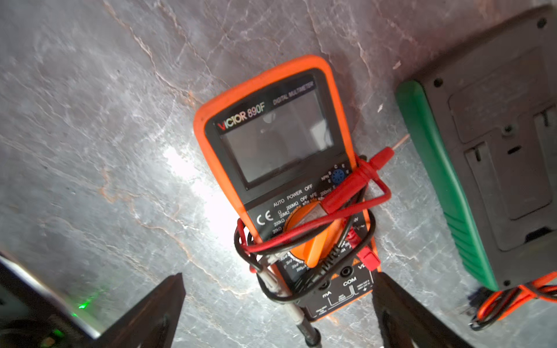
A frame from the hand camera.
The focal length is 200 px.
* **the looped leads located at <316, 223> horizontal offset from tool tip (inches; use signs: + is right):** 0.9
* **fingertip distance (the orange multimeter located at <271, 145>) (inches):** 2.7
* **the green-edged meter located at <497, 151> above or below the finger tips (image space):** above
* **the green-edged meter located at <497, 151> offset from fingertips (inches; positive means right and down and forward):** [5.6, -1.7, 2.1]
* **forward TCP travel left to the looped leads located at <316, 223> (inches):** 1.1
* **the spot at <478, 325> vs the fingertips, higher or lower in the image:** lower
